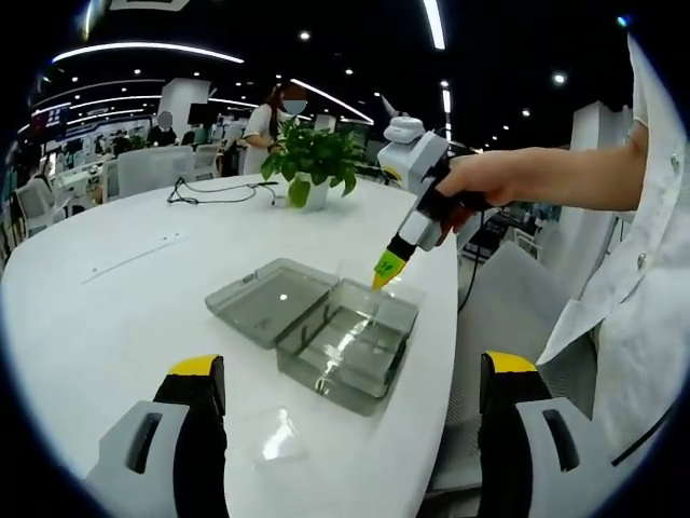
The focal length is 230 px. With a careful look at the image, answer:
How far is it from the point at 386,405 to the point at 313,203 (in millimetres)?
652

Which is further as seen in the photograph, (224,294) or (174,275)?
(174,275)

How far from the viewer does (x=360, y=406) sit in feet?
0.647

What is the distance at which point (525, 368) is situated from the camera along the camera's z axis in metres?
0.072

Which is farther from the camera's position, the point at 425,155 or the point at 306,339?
the point at 306,339

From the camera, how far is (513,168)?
17.4cm

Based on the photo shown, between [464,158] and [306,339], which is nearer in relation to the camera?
[464,158]

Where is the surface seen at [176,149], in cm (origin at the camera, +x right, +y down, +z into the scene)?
(-90.2, -55.9, 81.9)

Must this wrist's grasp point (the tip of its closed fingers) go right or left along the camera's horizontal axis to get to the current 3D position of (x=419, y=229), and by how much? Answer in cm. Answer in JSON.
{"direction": "right", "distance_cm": 6.5}

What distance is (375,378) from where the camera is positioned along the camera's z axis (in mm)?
233

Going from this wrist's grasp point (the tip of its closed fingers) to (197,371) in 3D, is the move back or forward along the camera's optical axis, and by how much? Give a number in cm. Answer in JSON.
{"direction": "back", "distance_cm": 4.4}

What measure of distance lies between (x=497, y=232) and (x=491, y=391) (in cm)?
301.8

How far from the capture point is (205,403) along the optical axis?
0.056 meters

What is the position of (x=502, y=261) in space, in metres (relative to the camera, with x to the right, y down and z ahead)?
(0.304, 0.008, 0.380)

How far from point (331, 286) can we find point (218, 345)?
18.1 centimetres

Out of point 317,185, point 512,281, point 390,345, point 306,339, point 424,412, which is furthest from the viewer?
point 317,185

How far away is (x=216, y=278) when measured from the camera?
32.7 cm

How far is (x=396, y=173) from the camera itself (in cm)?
24.7

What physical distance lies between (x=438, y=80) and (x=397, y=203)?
3.686 metres

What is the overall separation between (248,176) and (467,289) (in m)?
1.235

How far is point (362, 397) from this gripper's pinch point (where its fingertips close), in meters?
0.086

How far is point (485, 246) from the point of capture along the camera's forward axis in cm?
260.7

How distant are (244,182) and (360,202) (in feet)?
1.905

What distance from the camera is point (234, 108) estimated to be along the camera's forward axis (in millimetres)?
4172

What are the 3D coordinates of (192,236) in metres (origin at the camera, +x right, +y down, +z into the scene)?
(-0.359, -0.047, 0.426)

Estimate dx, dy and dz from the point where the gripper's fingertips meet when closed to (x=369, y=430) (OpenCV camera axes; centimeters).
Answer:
(1.5, 10.8, 5.7)

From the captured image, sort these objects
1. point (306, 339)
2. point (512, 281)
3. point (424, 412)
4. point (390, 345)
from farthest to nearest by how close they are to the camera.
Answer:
point (512, 281), point (390, 345), point (306, 339), point (424, 412)
